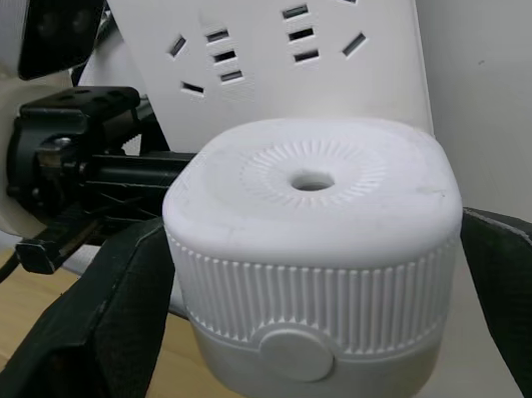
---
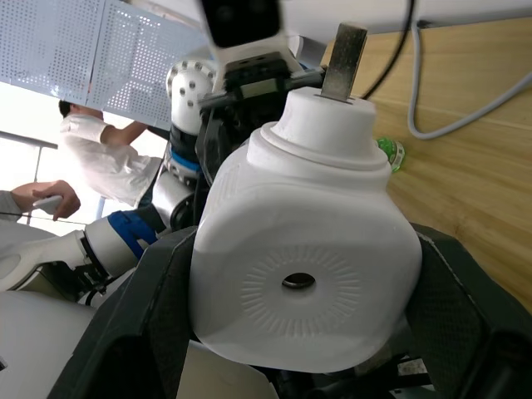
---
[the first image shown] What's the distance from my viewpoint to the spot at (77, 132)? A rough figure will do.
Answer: Around 5 inches.
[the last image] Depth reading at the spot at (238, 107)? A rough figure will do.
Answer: Its depth is about 7 inches.
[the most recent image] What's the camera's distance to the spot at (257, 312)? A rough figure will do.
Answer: Roughly 3 inches from the viewpoint.
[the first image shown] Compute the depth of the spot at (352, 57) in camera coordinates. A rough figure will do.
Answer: Close to 4 inches.
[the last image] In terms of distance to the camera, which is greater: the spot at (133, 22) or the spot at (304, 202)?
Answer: Probably the spot at (133, 22).
